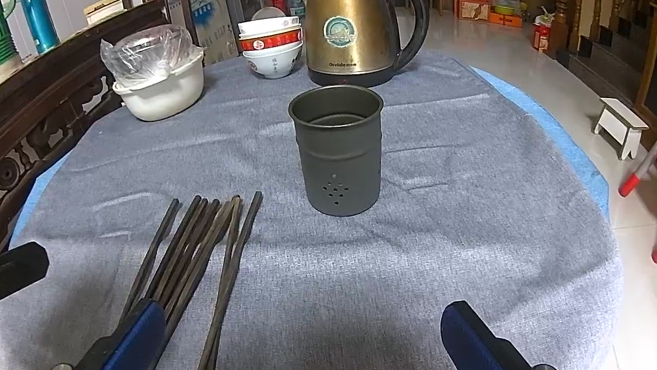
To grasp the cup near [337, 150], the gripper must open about 0.071 meters.
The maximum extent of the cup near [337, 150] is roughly 0.123 meters.
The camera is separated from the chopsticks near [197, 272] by 0.277 meters.
